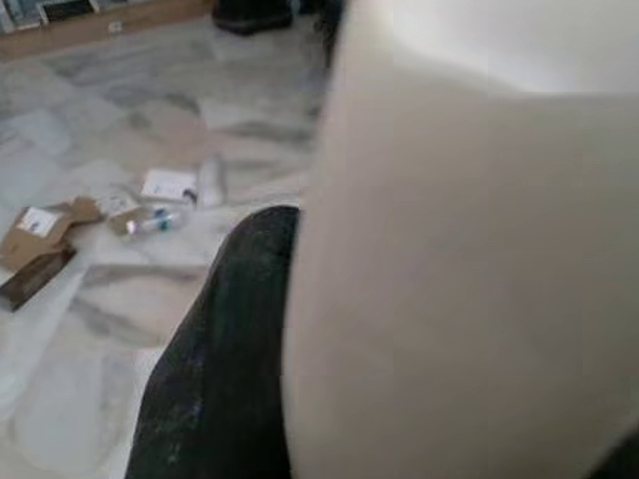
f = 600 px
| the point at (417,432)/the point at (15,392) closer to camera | point at (417,432) |
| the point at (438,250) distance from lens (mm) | 63 |
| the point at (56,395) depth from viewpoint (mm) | 1003 |
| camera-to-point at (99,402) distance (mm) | 989 |
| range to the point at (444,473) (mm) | 77 |
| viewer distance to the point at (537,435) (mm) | 73 |
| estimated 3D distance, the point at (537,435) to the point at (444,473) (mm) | 13 |
